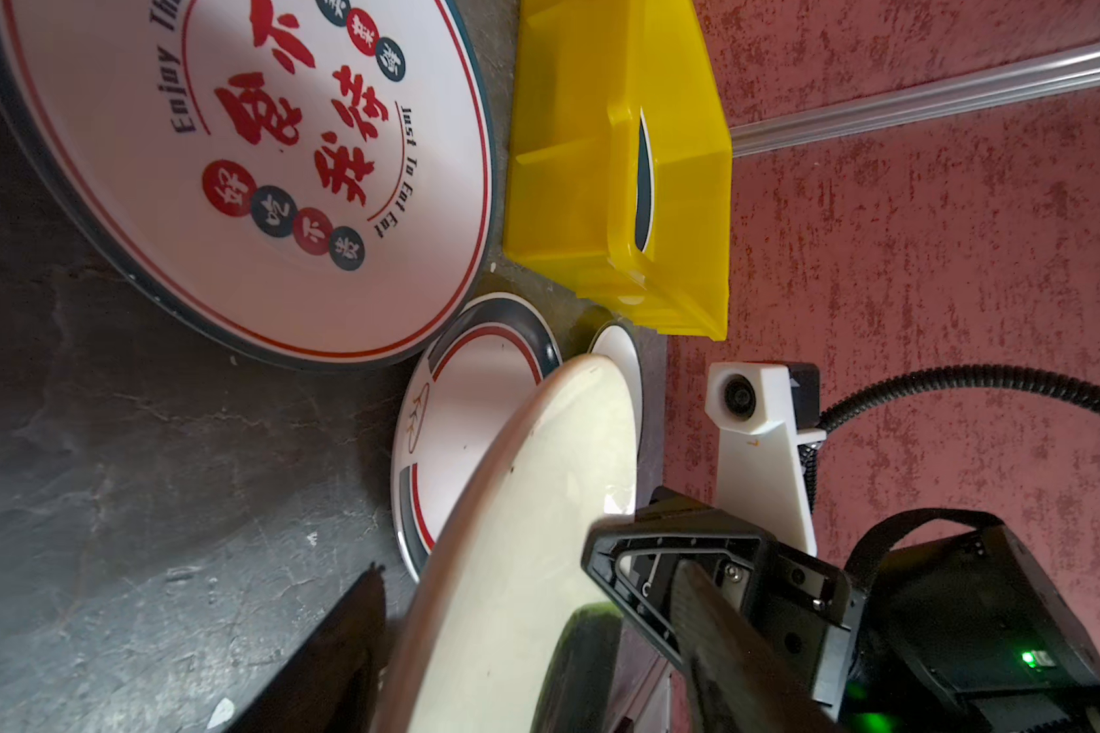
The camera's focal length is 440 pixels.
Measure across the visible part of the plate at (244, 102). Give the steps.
Physical size ≈ 19.2 cm
Edge pixels: (31, 158), (492, 158)
Size in pixels = 492 - 31 = 461 px
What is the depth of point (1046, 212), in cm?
53.7
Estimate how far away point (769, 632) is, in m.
0.188
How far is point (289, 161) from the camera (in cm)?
17.8
